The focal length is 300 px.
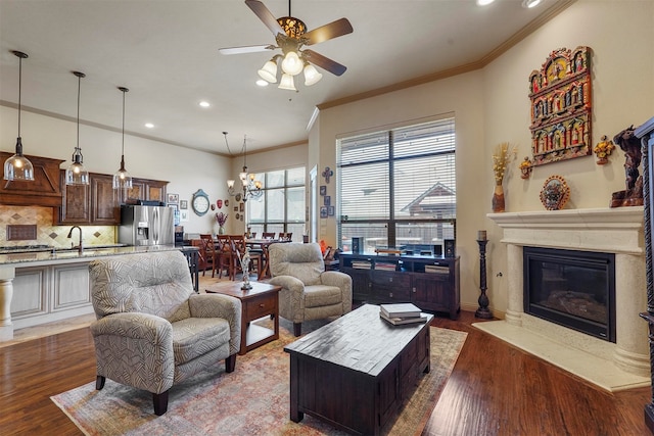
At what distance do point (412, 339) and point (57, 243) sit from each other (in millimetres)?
6863

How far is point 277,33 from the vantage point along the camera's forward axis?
2287mm

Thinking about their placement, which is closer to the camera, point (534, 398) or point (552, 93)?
point (534, 398)

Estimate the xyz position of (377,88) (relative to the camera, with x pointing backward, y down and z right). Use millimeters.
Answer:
(-4828, -2105, 820)

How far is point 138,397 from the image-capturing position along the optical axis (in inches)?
84.8

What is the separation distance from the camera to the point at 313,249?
13.5 feet

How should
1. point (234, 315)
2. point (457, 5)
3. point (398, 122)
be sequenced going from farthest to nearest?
point (398, 122) → point (457, 5) → point (234, 315)

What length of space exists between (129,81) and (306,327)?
14.5ft

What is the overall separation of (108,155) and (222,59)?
14.2 ft

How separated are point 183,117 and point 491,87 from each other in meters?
5.51

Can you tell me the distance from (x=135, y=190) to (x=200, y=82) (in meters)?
3.51

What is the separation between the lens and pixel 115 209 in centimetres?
633

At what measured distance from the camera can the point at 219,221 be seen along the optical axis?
862 centimetres

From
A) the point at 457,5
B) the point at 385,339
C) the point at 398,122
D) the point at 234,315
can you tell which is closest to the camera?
the point at 385,339

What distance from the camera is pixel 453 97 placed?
4309 millimetres

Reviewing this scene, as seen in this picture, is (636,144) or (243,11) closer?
(636,144)

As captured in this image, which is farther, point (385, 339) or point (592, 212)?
point (592, 212)

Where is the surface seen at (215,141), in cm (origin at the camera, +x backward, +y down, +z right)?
(-775, -200, -291)

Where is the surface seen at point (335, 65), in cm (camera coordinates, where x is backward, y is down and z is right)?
(-261, -134, 8)

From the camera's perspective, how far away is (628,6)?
2523 mm

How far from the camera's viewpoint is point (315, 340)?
205cm

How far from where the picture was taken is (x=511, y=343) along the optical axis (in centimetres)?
305

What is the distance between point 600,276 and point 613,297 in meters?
0.22
